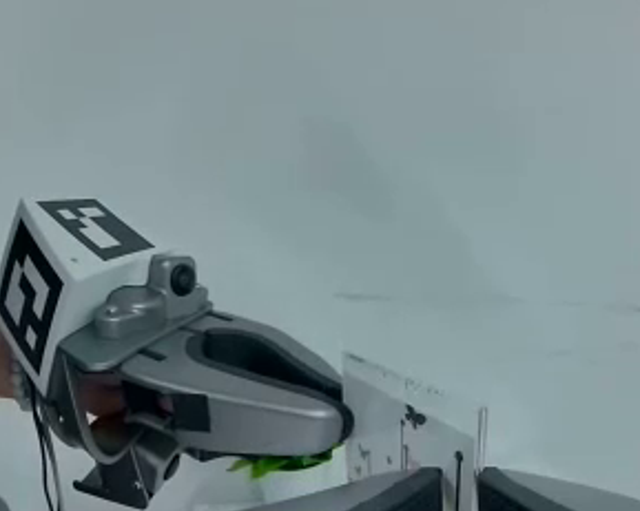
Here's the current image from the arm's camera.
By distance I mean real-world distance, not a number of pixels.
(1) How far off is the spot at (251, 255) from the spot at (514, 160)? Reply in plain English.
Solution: The real-world distance between the spot at (514, 160) and the spot at (251, 255) is approximately 48.5 centimetres.
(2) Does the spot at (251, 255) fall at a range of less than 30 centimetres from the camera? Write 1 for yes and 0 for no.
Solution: 0
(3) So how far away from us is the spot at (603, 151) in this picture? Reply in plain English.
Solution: The distance between the lens and the spot at (603, 151) is 57.6 centimetres.
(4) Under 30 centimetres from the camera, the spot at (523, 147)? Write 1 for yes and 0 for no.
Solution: 0
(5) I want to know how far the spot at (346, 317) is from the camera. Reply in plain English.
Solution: The distance between the lens and the spot at (346, 317) is 51.2 centimetres.
